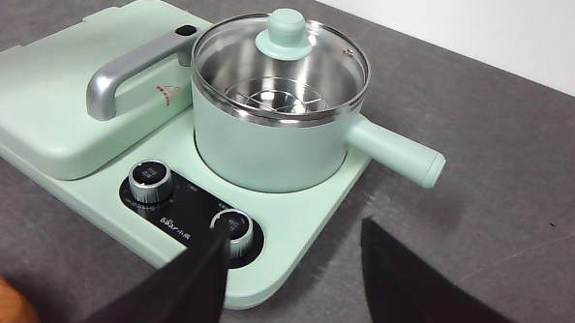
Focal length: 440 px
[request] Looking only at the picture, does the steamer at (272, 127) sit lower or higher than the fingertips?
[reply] higher
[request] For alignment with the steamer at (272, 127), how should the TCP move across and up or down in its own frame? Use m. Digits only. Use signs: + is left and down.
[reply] (0.017, 0.047)
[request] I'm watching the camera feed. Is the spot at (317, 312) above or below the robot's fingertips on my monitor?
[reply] below
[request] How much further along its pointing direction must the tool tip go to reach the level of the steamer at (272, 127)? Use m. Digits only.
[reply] 0.208
